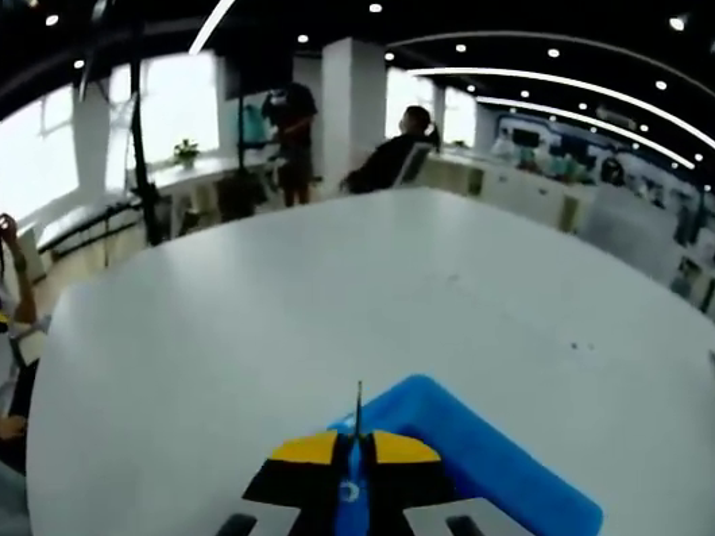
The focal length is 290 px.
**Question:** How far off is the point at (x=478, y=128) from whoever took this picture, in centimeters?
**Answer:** approx. 491.3 cm

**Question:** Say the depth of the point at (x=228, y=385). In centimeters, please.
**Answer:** approx. 22.6 cm

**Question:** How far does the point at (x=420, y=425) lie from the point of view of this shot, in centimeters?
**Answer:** approx. 17.5 cm

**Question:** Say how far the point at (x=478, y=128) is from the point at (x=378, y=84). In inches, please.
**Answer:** approx. 108.0 in

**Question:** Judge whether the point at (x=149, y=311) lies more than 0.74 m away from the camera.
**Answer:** no

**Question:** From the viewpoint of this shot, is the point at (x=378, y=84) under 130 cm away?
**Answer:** no

